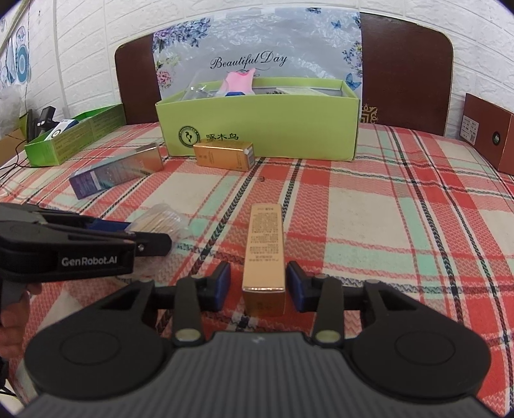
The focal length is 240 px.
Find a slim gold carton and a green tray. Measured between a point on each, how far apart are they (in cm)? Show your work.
Slim gold carton: pixel (265, 244), depth ≈ 13.5 cm
Green tray: pixel (74, 135), depth ≈ 43.3 cm
Gap across the image ≈ 48.8 cm
Depth gap = 43.3 - 13.5 = 29.8 cm
Distance = sqrt(gap across the image^2 + depth gap^2) = sqrt(48.8^2 + 29.8^2) = 57.2 cm
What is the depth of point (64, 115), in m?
0.68
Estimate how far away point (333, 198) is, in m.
0.23
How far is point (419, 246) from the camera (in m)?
0.17
